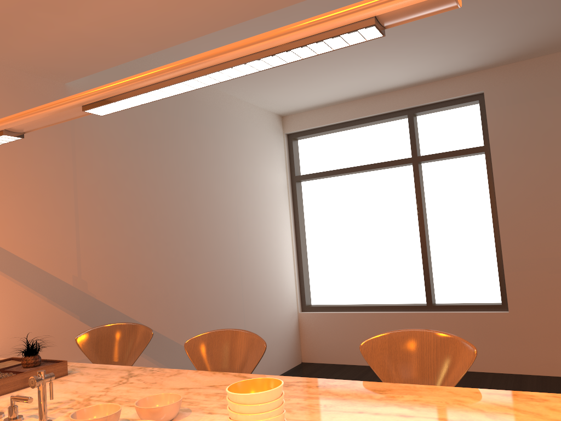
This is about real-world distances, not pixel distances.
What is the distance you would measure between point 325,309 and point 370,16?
16.5 feet

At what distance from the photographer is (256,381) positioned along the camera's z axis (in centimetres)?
123

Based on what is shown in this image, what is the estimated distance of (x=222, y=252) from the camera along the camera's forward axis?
4614 millimetres

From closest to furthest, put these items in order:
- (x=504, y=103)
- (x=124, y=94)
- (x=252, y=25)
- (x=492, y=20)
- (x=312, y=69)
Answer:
1. (x=124, y=94)
2. (x=252, y=25)
3. (x=492, y=20)
4. (x=312, y=69)
5. (x=504, y=103)

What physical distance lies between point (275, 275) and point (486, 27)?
126 inches

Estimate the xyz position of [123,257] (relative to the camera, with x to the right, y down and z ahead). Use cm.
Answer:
(-114, 34, 354)

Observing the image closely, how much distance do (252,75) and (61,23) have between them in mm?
2277

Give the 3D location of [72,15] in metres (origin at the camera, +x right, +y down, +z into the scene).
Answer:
(-1.01, -0.95, 2.37)

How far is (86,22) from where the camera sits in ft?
8.04

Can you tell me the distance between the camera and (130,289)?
3570 mm

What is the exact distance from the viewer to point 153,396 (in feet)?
4.83

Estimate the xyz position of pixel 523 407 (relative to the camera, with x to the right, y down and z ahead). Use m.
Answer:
(0.65, 0.52, 1.29)

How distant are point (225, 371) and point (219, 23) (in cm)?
175

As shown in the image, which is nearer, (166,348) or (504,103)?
(166,348)

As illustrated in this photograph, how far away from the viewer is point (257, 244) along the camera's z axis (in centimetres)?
518

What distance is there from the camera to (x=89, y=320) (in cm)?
323

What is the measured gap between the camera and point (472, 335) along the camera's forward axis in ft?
16.0

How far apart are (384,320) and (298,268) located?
1216 mm

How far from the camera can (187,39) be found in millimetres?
2729

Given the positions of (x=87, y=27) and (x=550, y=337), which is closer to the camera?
(x=87, y=27)

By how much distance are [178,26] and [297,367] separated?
417cm

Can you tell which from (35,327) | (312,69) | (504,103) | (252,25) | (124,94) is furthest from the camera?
(504,103)

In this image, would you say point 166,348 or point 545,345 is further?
point 545,345
